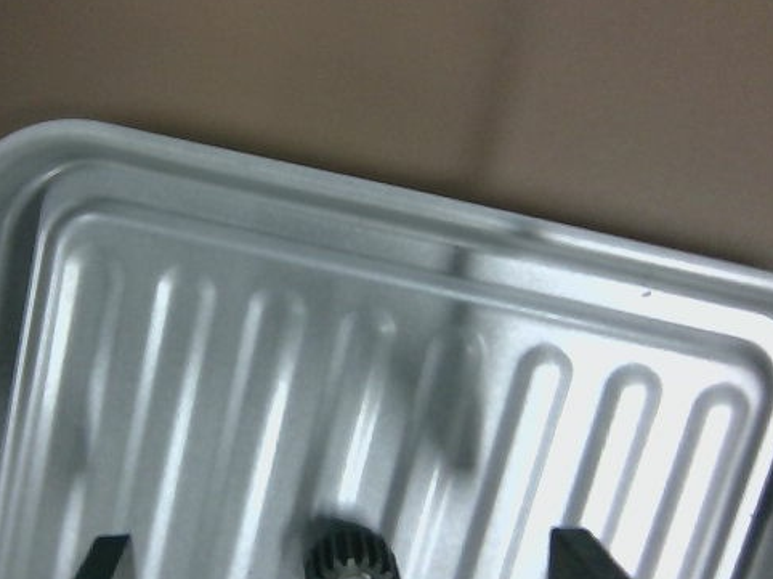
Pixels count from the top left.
### To centre the ribbed metal tray at pixel (202, 350) in the photo, should the ribbed metal tray at pixel (202, 350) be slid left or right, as seen from the camera?
right

### If someone accidentally deleted half the image and the part of the ribbed metal tray at pixel (202, 350) survived, which half went, right or left?
right

